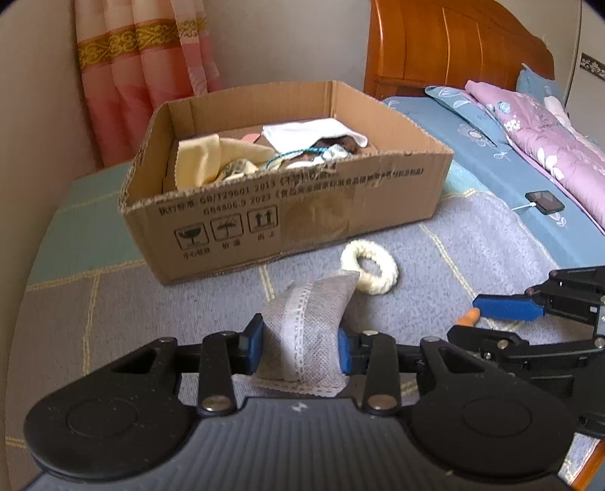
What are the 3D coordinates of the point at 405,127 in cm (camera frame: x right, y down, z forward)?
(10.6, -12.7, 24.8)

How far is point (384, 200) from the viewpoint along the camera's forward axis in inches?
8.24

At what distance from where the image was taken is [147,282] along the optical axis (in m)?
0.199

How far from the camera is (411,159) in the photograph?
187 millimetres

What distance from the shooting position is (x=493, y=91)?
2.287ft

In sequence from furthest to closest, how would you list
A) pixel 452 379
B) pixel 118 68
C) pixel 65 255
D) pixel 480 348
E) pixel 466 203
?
pixel 118 68
pixel 466 203
pixel 65 255
pixel 480 348
pixel 452 379

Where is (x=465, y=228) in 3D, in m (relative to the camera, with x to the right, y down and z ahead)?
(0.163, -0.025, 0.242)

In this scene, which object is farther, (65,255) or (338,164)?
(65,255)

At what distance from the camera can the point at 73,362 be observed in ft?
0.478

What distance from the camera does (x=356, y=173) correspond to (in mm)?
181

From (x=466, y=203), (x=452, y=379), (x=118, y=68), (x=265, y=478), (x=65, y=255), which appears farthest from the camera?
(x=118, y=68)

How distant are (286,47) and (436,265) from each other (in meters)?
0.996

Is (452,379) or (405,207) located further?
(405,207)

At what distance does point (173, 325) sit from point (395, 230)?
0.197 metres

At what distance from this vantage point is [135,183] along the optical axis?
0.168 meters

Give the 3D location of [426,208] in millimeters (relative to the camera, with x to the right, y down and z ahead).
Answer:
(115, -41, 235)

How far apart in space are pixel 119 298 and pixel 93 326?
0.032 metres

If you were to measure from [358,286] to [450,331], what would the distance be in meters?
0.073

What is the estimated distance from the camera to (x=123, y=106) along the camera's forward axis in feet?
1.492

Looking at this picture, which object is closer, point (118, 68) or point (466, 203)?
point (466, 203)

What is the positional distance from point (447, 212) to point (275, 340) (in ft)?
0.747

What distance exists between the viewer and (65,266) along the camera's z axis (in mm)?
205

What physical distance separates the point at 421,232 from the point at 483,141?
29.47 inches
